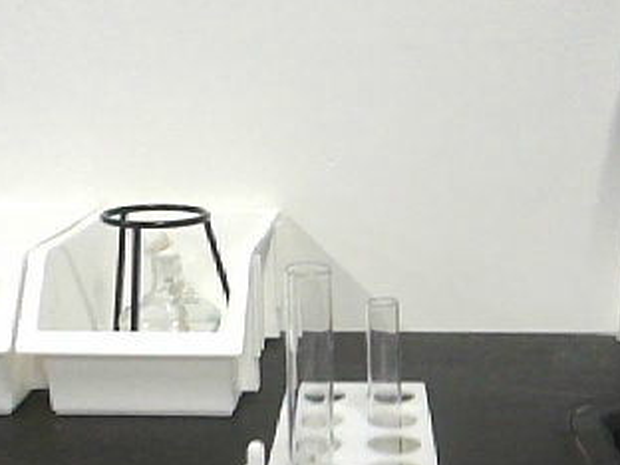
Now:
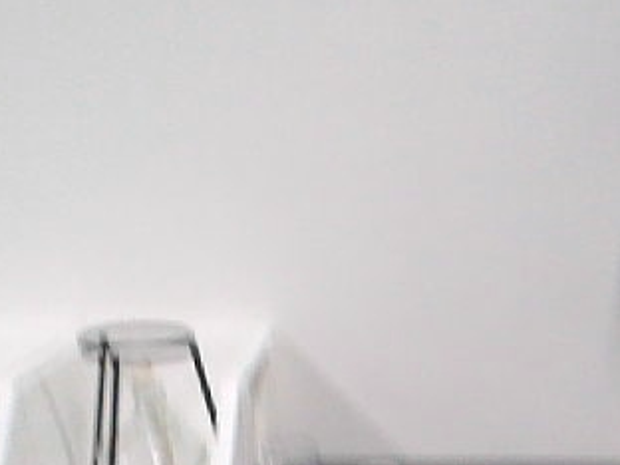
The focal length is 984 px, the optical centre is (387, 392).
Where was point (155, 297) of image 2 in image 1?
[168, 175]
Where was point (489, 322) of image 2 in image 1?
[482, 201]
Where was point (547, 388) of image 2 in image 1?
[535, 264]
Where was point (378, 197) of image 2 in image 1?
[378, 79]
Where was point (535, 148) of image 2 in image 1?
[527, 31]
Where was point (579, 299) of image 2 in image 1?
[566, 179]
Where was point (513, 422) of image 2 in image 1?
[503, 296]
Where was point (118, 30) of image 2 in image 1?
out of view
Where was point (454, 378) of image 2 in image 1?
[448, 255]
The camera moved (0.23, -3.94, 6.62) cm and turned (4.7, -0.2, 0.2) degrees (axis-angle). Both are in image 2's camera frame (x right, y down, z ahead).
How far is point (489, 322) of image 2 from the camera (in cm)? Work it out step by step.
Match in image 1: (482, 201)
Lens distortion: small
Without the rotation = (482, 201) rotated by (-4.7, 0.2, -0.2) degrees = (484, 283)
Parallax in y = 283 - 322 = -39 px
Pixels from centre = 283 - 392 = -109 px
Depth = (focal length × move down - pixels from centre × move ahead) / parallax = (984 × (-3.94) - (-109) × 6.62) / (-39) = (-3876.96 - (-721.58)) / (-39) = -3155.38 / (-39) = 80.9 cm
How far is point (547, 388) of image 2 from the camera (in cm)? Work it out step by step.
Match in image 1: (535, 264)
Lens distortion: small
Without the rotation = (535, 264) rotated by (-4.7, 0.2, -0.2) degrees = (537, 345)
Parallax in y = 345 - 388 = -43 px
Pixels from centre = 345 - 392 = -47 px
Depth = (focal length × move down - pixels from centre × move ahead) / parallax = (984 × (-3.94) - (-47) × 6.62) / (-43) = (-3876.96 - (-311.14)) / (-43) = -3565.82 / (-43) = 82.9 cm
